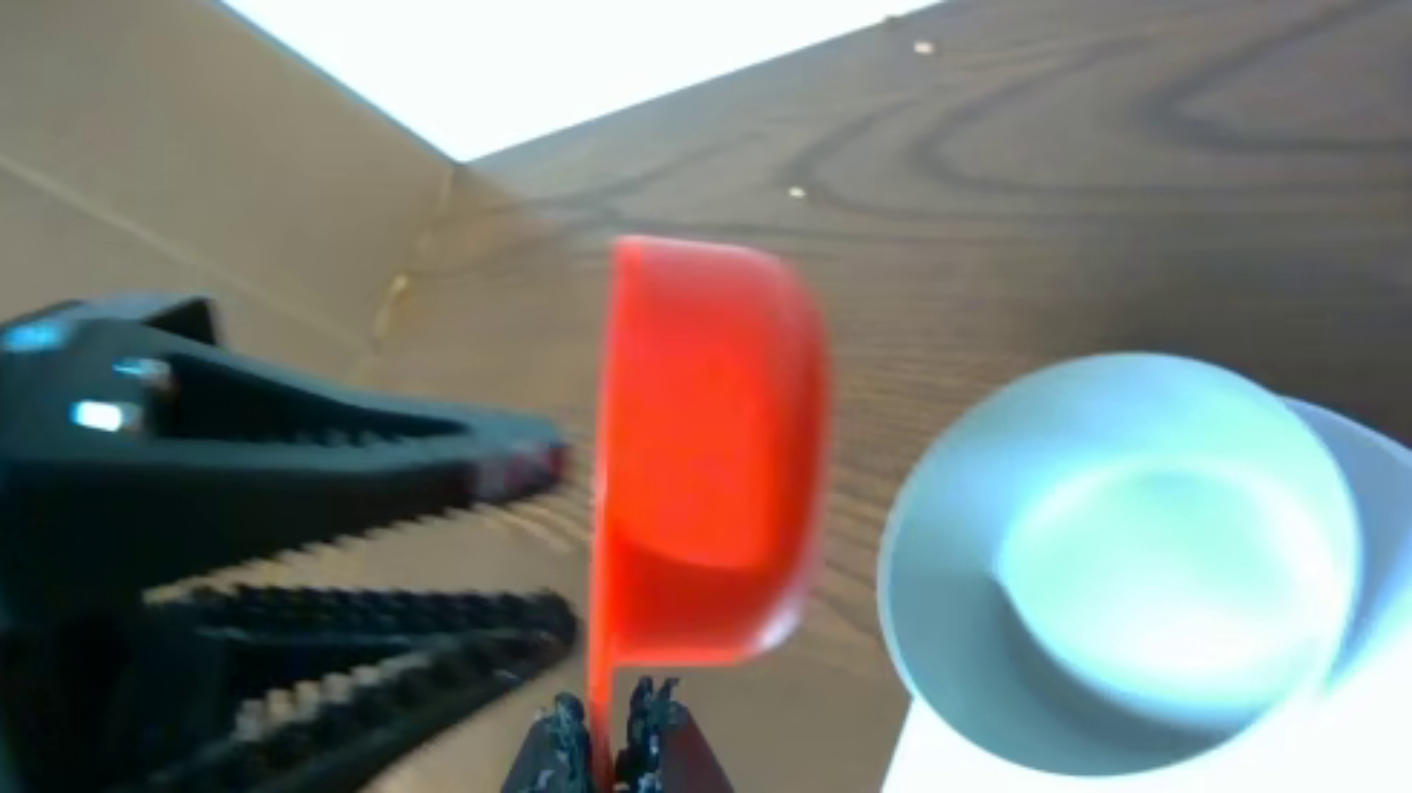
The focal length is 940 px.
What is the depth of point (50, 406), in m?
0.111
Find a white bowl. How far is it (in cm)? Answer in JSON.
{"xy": [1122, 570], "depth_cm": 28.2}
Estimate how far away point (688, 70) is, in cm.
66.3
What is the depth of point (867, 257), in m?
0.472
